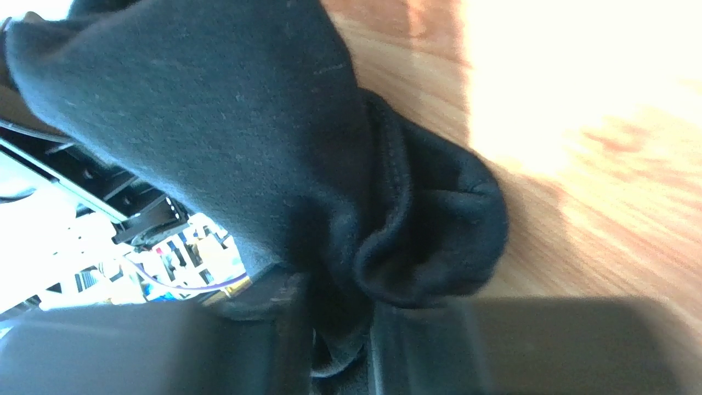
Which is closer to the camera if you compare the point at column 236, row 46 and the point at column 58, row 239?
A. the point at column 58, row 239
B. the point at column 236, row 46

B

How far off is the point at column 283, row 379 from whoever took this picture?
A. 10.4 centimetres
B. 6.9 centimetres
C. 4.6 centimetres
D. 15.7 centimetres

B

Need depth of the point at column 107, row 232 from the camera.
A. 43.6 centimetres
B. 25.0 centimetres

A

